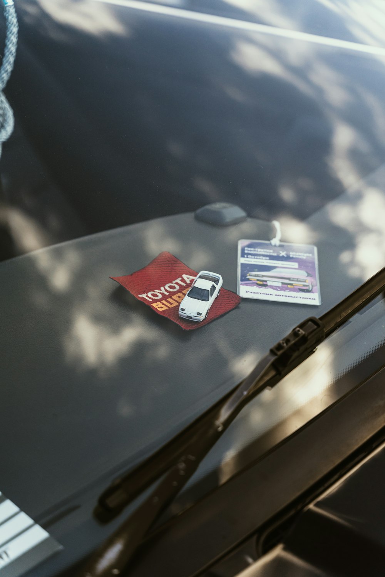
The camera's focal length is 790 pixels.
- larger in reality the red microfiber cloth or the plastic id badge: red microfiber cloth
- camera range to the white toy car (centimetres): 93.2
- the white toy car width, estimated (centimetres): 3.1
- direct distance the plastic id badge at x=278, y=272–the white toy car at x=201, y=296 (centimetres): 11.5
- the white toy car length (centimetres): 6.3
